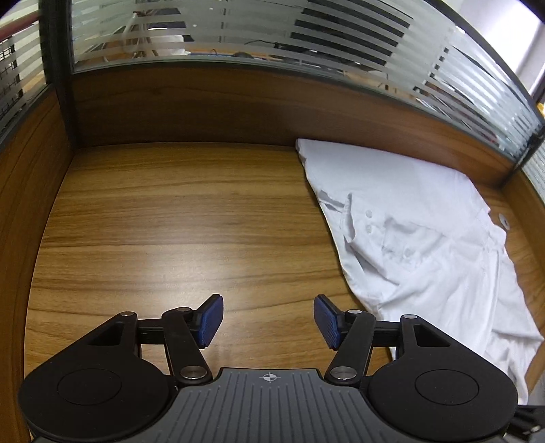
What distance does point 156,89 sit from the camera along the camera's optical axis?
0.918ft

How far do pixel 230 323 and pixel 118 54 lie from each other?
36.5 cm

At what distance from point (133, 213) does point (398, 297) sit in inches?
13.42

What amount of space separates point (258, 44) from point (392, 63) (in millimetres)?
224

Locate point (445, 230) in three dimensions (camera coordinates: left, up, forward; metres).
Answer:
(-0.315, 0.000, 0.388)

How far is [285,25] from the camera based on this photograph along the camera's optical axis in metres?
0.258

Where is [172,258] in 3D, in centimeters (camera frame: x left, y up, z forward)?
(11.0, -3.0, 25.5)

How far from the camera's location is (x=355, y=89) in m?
0.341

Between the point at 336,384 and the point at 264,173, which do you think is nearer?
the point at 336,384

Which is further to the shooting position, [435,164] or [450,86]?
[435,164]

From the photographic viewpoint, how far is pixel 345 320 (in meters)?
0.098

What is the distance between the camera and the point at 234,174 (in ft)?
1.135

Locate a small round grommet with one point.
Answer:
[503,220]

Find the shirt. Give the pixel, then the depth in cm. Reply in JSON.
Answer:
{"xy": [419, 232], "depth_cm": 36.0}

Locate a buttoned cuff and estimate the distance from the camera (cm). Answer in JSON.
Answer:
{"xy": [368, 222], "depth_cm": 33.9}

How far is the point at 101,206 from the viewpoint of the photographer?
264 millimetres

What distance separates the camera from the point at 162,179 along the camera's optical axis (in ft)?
1.019

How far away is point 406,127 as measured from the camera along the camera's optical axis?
1.378 ft

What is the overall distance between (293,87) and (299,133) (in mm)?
87
